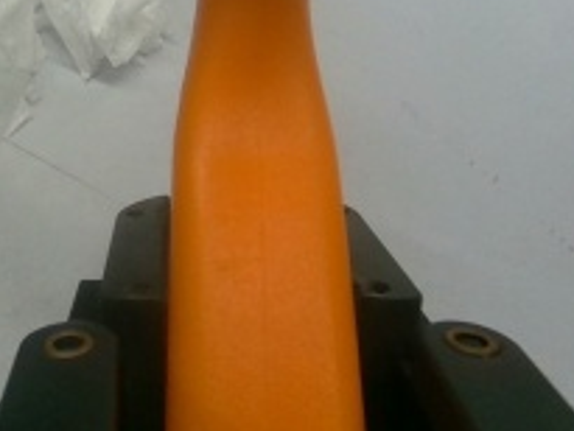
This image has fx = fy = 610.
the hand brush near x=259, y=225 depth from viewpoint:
3.1 in
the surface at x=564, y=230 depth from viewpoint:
8.0 in
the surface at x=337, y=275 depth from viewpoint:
3.1 in
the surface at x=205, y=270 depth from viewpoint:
3.0 in
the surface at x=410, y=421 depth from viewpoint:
3.1 in
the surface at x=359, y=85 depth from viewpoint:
9.2 in
